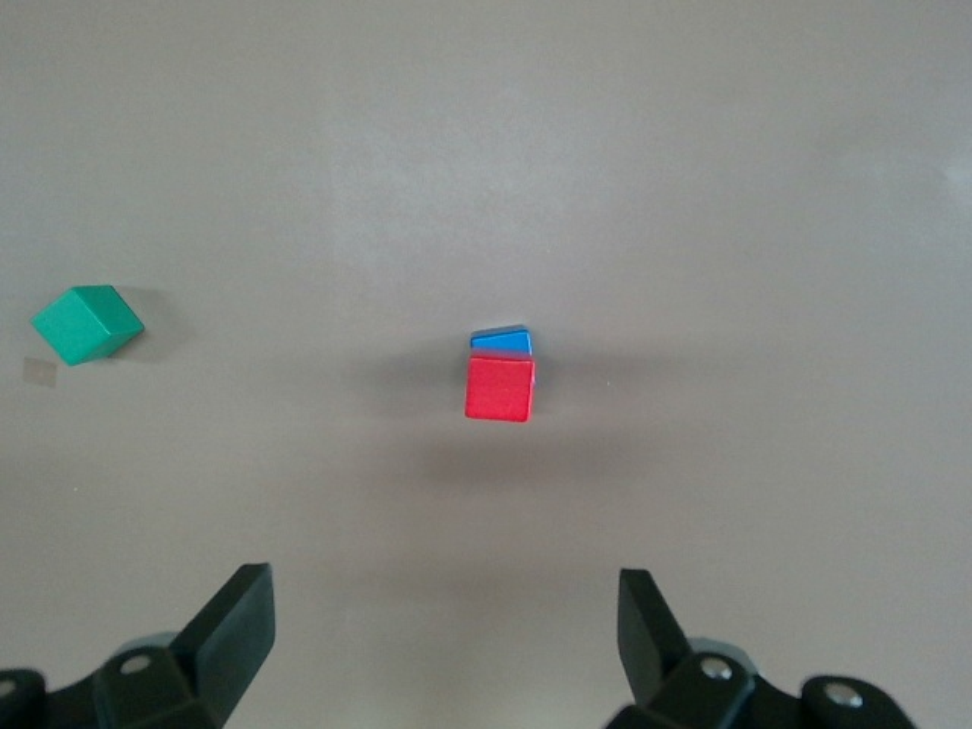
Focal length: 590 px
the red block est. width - 0.048 m
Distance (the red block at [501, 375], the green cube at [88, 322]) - 0.346 m
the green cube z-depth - 0.483 m
